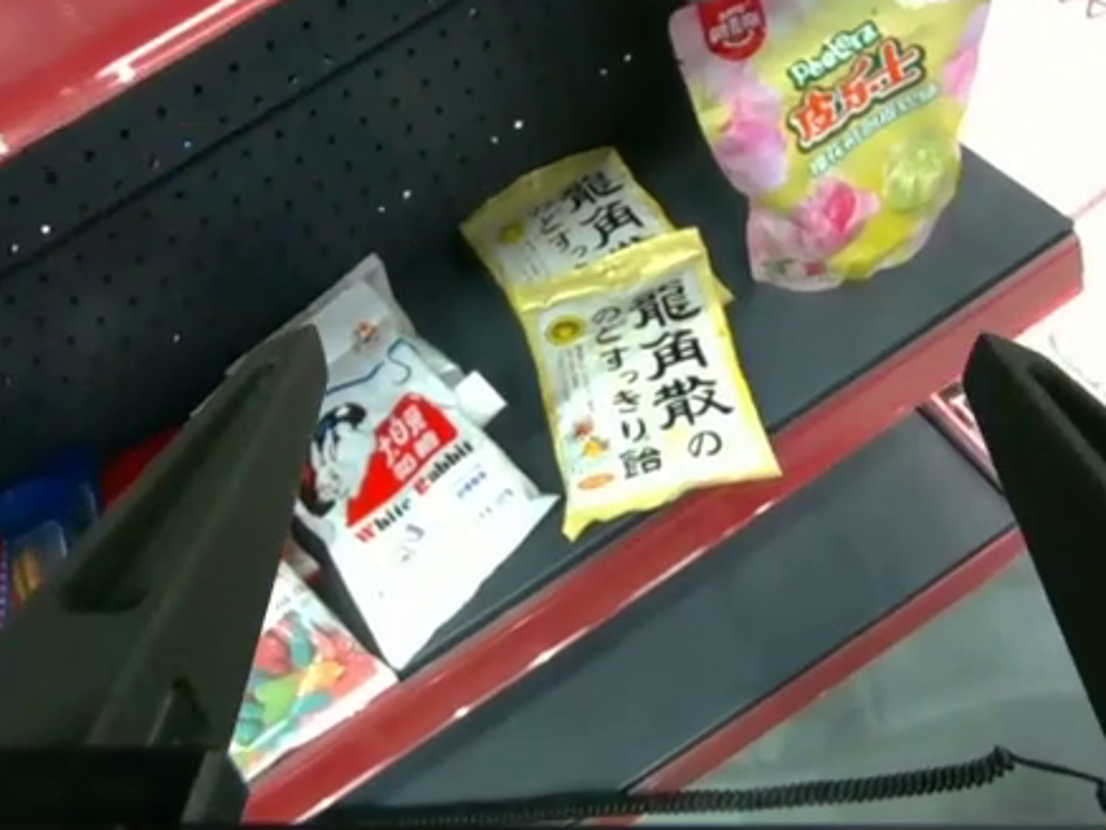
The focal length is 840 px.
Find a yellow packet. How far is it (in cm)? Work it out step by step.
Position in the image: (659, 436)
Endpoints: (548, 408), (731, 351)
Apparent span = √((731 - 548)² + (408 - 351)²) = 192 px
True span ≈ 11.9 cm
Distance from the camera = focal length × true span / apparent span = 840 × 11.9 / 192 = 52.1 cm
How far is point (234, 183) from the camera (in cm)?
54.1
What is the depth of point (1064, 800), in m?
0.80
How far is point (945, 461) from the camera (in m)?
0.87
